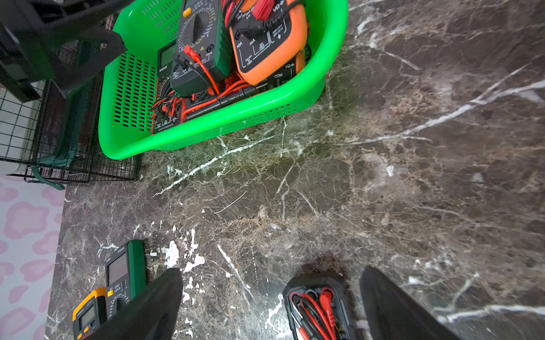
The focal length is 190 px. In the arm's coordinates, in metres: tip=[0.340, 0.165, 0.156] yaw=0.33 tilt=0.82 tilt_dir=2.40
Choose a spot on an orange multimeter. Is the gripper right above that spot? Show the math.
Orange multimeter: at (265, 50)
Where the gripper would land: (328, 245)
Offset right in the image ≈ -0.026 m
Offset up in the image ≈ 0.168 m
Image right, in the arm's axes = (cos(yaw), sin(yaw)) = (cos(0.33), sin(0.33)) = (0.946, 0.324)
Image up, in the arm's axes = (-sin(yaw), cos(yaw)) = (-0.324, 0.946)
Move = offset right · image right + offset up · image up = -0.026 · (0.946, 0.324) + 0.168 · (-0.324, 0.946) = (-0.079, 0.151) m
New position = tip + move = (0.340, 0.165) + (-0.079, 0.151) = (0.261, 0.316) m
Length of the move = √((-0.079)² + 0.151²) = 0.170 m
Lined up (within 0.02 m)? 0.170 ≥ 0.02, so no
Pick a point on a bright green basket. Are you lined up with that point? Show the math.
Bright green basket: at (146, 25)
Where the gripper would land: (328, 245)
Offset right in the image ≈ -0.283 m
Offset up in the image ≈ 0.343 m
Image right, in the arm's axes = (cos(yaw), sin(yaw)) = (cos(0.33), sin(0.33)) = (0.946, 0.324)
Image up, in the arm's axes = (-sin(yaw), cos(yaw)) = (-0.324, 0.946)
Move = offset right · image right + offset up · image up = -0.283 · (0.946, 0.324) + 0.343 · (-0.324, 0.946) = (-0.379, 0.233) m
New position = tip + move = (0.340, 0.165) + (-0.379, 0.233) = (-0.039, 0.398) m
Length of the move = √((-0.379)² + 0.233²) = 0.445 m
Lined up (within 0.02 m)? 0.445 ≥ 0.02, so no
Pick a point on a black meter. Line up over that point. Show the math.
Black meter: at (125, 265)
Where the gripper would land: (328, 245)
Offset right in the image ≈ -0.347 m
Offset up in the image ≈ -0.050 m
Image right, in the arm's axes = (cos(yaw), sin(yaw)) = (cos(0.33), sin(0.33)) = (0.946, 0.324)
Image up, in the arm's axes = (-sin(yaw), cos(yaw)) = (-0.324, 0.946)
Move = offset right · image right + offset up · image up = -0.347 · (0.946, 0.324) + (-0.050) · (-0.324, 0.946) = (-0.312, -0.160) m
New position = tip + move = (0.340, 0.165) + (-0.312, -0.160) = (0.028, 0.005) m
Length of the move = √((-0.312)² + (-0.160)²) = 0.351 m
Lined up to begin with (within 0.02 m)? 0.351 ≥ 0.02, so no
